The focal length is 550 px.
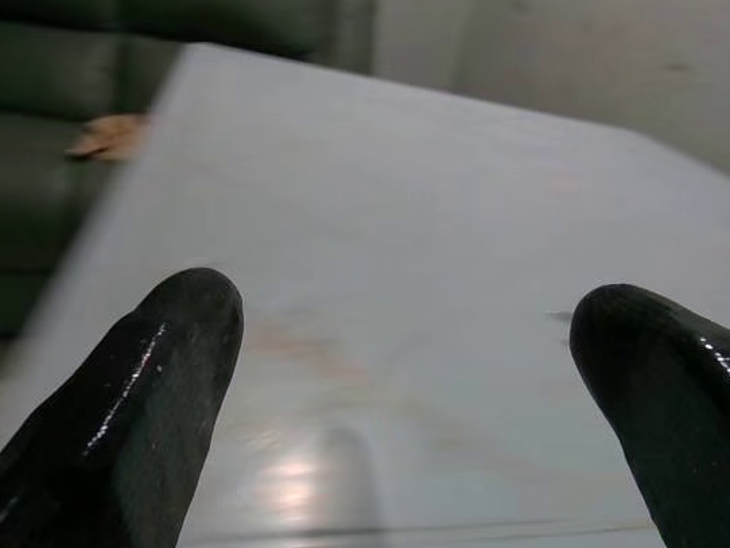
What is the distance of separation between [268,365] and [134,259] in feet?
0.32

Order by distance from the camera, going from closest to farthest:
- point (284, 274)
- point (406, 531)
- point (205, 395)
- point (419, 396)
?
point (205, 395) → point (406, 531) → point (419, 396) → point (284, 274)

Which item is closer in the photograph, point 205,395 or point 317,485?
point 205,395

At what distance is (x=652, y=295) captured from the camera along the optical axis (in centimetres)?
8.8

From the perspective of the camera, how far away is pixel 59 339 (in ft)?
0.68

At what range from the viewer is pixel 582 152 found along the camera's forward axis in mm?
712

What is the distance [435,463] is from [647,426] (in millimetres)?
127

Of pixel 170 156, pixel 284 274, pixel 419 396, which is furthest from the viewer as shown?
pixel 170 156

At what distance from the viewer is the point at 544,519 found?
0.19 metres

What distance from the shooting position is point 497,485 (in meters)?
0.20

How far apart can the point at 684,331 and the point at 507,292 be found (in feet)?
0.80

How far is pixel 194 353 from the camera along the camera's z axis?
0.08 meters

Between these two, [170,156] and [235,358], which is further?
[170,156]

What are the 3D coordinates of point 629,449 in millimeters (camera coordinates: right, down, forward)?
(43, 28, 87)

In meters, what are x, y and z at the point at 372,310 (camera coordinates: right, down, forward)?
(0.004, 0.018, 0.273)

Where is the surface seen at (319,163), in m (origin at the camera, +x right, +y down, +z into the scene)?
(-0.037, -0.091, 0.442)

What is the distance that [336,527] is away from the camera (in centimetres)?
16.9

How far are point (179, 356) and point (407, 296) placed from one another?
0.733 feet

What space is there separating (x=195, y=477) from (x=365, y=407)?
136mm

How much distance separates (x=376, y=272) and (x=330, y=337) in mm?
69

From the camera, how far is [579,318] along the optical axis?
100mm

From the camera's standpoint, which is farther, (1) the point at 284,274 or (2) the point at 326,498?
(1) the point at 284,274

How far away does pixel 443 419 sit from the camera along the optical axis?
218mm
